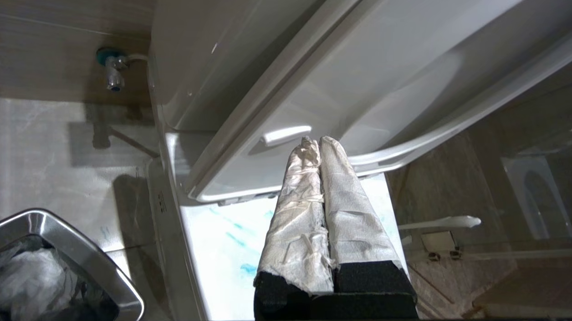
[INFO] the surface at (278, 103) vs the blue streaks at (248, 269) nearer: The surface at (278, 103)
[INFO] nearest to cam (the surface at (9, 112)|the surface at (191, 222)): The surface at (191, 222)
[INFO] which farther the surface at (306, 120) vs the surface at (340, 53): The surface at (306, 120)
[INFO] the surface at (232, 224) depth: 38.7 cm
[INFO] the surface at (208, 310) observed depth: 34.4 cm
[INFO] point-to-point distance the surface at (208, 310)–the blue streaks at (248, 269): 6.8 cm
